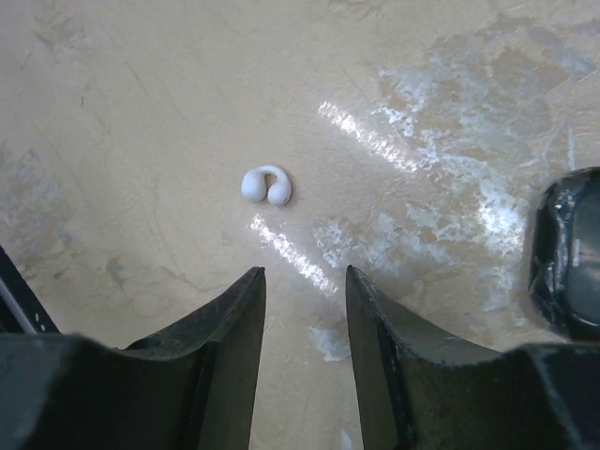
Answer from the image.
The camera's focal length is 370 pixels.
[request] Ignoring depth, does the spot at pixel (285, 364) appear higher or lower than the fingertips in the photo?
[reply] lower
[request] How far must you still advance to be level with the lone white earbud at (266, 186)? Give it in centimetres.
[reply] 7.3
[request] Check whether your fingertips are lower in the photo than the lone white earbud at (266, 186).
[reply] yes
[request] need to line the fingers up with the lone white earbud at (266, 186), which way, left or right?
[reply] left
